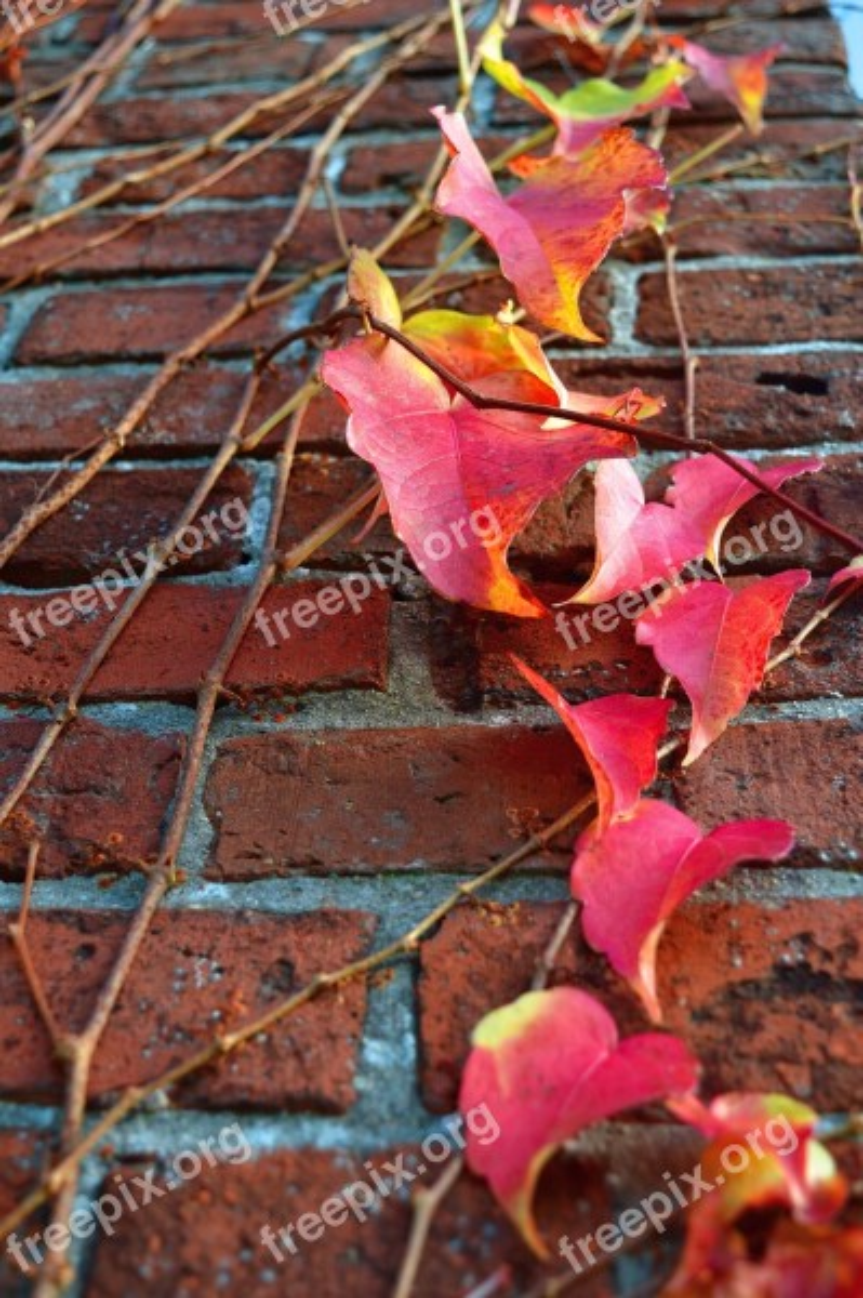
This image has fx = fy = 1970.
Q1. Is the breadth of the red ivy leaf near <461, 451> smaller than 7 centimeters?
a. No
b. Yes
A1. a.

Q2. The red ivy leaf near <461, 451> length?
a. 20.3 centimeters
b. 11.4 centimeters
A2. a.

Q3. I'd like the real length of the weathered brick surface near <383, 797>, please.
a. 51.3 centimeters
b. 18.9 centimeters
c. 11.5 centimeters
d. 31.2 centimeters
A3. b.

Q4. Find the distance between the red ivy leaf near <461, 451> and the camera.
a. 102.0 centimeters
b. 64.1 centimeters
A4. a.

